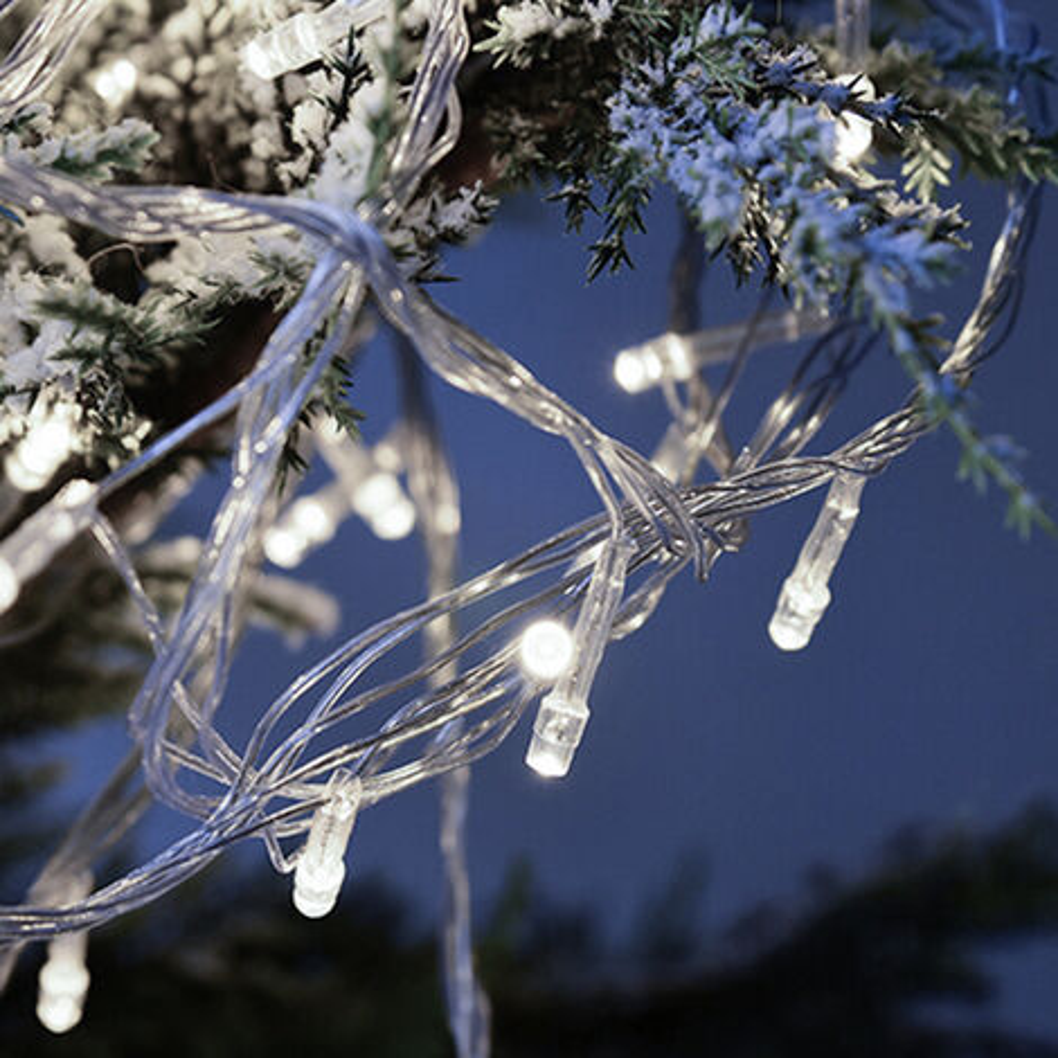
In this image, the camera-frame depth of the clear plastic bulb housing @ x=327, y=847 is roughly 8.1 in.
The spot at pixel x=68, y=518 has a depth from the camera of 7.5 in.
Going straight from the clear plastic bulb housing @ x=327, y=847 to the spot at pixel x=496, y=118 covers 4.0 in.
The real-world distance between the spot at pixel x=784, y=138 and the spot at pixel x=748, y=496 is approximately 1.9 in.
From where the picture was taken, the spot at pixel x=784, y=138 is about 7.4 in away.
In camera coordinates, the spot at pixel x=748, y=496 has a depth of 8.5 in.
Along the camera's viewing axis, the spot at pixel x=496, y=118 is 9.4 in out.
